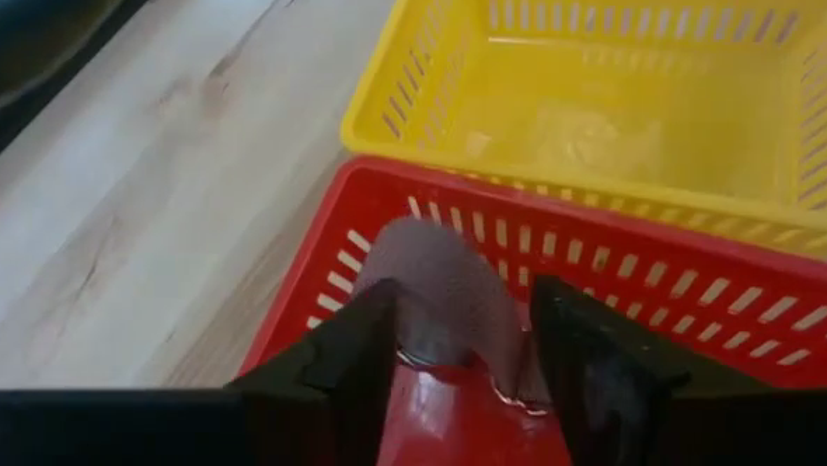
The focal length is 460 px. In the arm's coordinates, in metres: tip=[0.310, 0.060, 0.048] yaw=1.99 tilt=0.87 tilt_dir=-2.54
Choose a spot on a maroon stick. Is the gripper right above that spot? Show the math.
Maroon stick: at (446, 298)
Where the gripper would land: (471, 302)
Error right in the picture ≈ -0.006 m
Error up in the picture ≈ 0.001 m
Picture right, in the arm's axes = (cos(yaw), sin(yaw)) = (cos(1.99), sin(1.99)) = (-0.407, 0.913)
Picture up, in the arm's axes = (-sin(yaw), cos(yaw)) = (-0.913, -0.407)
Move = error right × picture right + error up × picture up = -0.006 × (-0.407, 0.913) + 0.001 × (-0.913, -0.407) = (0.002, -0.006) m
Goal = tip + move = (0.310, 0.060) + (0.002, -0.006) = (0.312, 0.054) m
Distance to move = √(0.002² + (-0.006)²) = 0.006 m
Lined up (within 0.02 m)? 0.006 < 0.02, so yes
